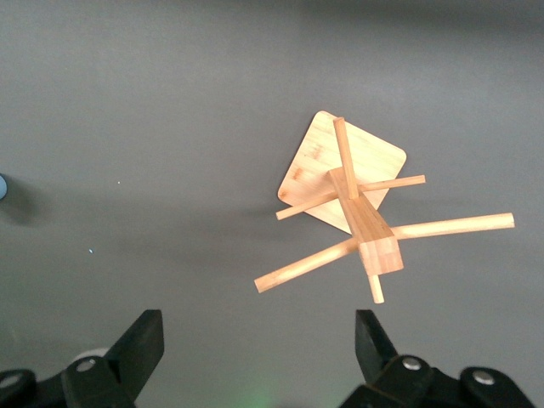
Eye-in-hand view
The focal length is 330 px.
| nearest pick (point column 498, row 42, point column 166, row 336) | point column 498, row 42 |
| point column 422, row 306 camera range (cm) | 58.8 |
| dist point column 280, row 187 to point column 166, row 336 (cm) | 37.8 |
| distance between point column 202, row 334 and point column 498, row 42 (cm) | 70.5 |
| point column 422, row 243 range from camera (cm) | 56.3 |
